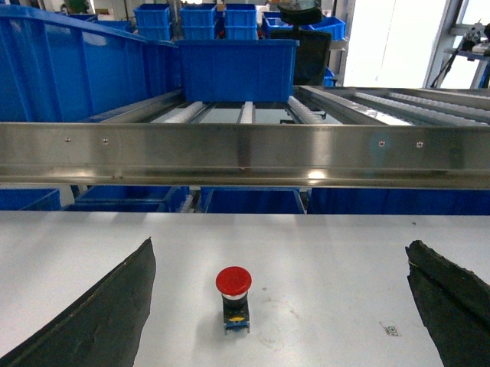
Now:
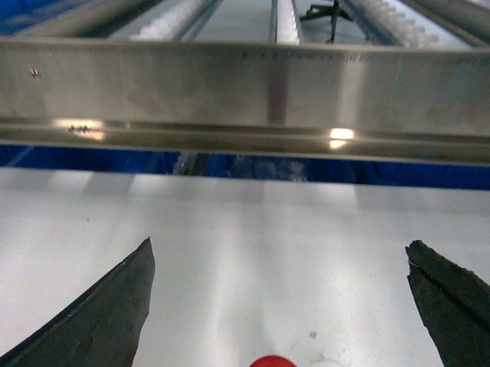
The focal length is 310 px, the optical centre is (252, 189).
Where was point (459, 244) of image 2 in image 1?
[360, 242]
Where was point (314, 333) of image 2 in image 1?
[265, 288]
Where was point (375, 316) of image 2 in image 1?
[304, 278]
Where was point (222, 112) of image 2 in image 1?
[207, 160]
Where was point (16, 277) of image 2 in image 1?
[67, 268]
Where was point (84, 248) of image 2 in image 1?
[113, 252]
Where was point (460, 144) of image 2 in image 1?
[341, 175]
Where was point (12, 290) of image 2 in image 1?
[65, 275]
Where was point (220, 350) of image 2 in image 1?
[204, 298]
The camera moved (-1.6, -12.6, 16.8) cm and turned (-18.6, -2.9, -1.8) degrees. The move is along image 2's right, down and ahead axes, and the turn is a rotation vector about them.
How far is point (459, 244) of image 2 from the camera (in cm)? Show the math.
Same point in image 1: (360, 242)
Lens distortion: small
Without the rotation = (360, 242) rotated by (18.6, 2.9, 1.8) degrees = (377, 144)
Parallax in y = 144 - 244 = -100 px
Pixels from centre = 144 - 189 = -45 px
Depth = (focal length · move down - pixels from centre · move ahead) / parallax = (310 · (-12.6) - (-45) · 16.8) / (-100) = (-3906 - (-756)) / (-100) = -3150 / (-100) = 31.5 cm
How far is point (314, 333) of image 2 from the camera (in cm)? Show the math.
Same point in image 1: (265, 288)
Lens distortion: small
Without the rotation = (265, 288) rotated by (18.6, 2.9, 1.8) degrees = (278, 185)
Parallax in y = 185 - 333 = -148 px
Pixels from centre = 185 - 189 = -4 px
Depth = (focal length · move down - pixels from centre · move ahead) / parallax = (310 · (-12.6) - (-4) · 16.8) / (-148) = (-3906 - (-67.2)) / (-148) = -3838.8 / (-148) = 25.9 cm
